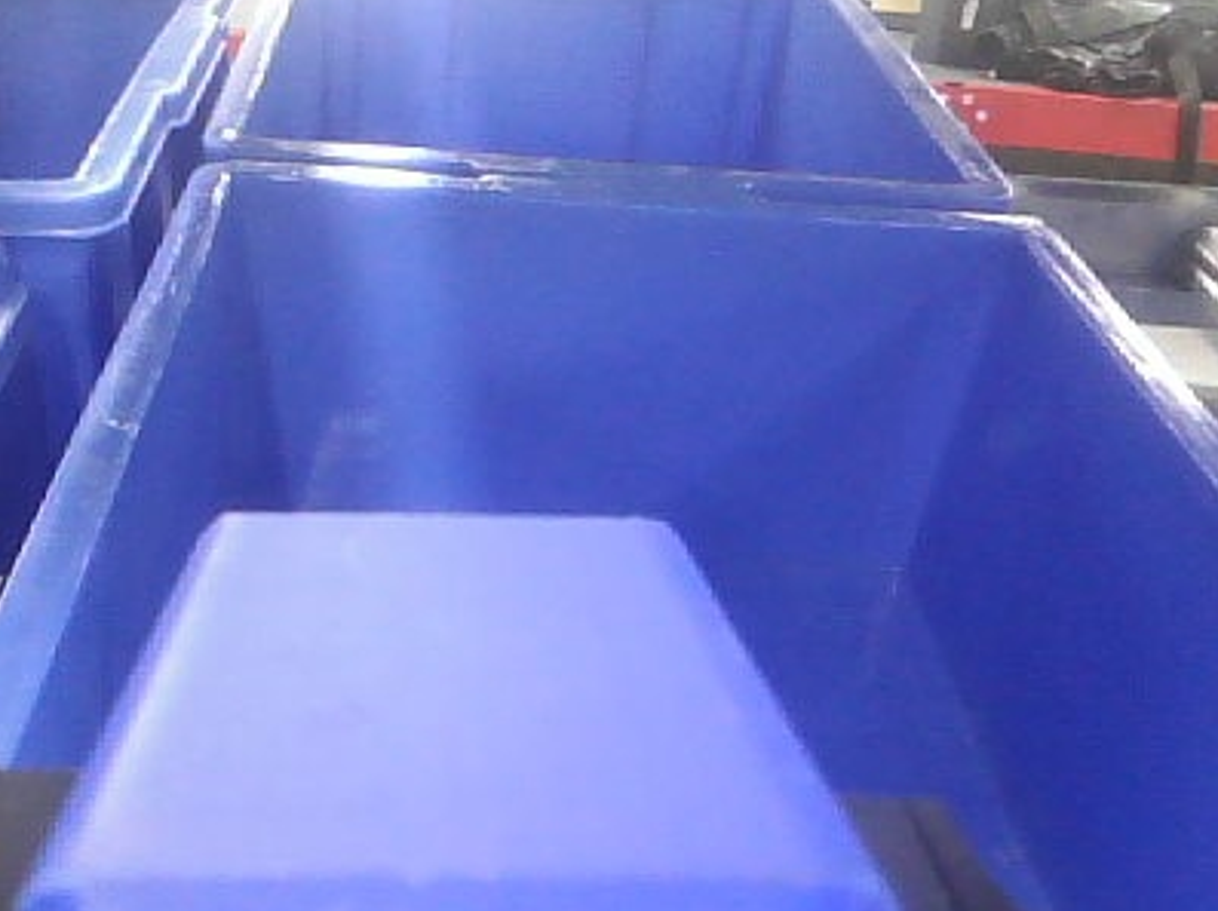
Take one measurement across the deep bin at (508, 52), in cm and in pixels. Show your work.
Actual size ≈ 33.9 cm
Edges: (250, 34), (920, 81)
Size in the image = √((920 − 250)² + (81 − 34)²) = 672 px
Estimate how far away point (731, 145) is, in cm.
103.6
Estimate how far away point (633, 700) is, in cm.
9.3
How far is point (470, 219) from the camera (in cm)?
62.1
